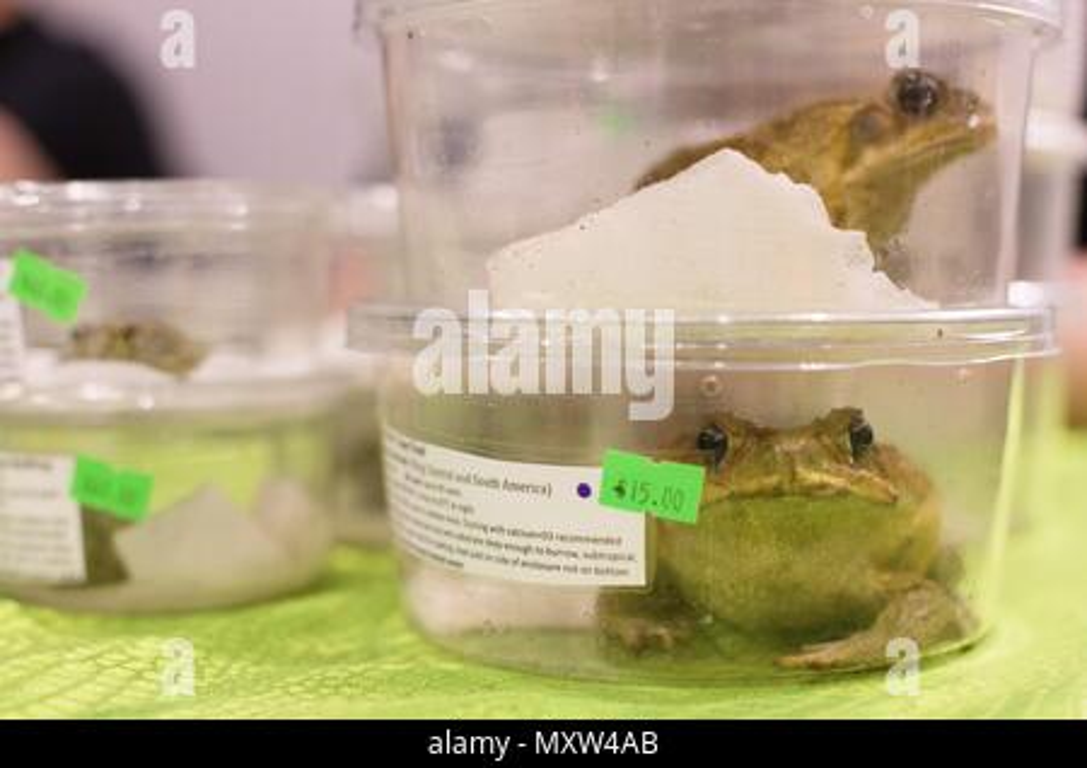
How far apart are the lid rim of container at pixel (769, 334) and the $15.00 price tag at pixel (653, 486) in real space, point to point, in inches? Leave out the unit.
1.6
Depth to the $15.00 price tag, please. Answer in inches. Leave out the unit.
15.8
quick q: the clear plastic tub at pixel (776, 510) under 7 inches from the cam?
no
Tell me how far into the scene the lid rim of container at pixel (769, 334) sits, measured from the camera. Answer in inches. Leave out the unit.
15.7
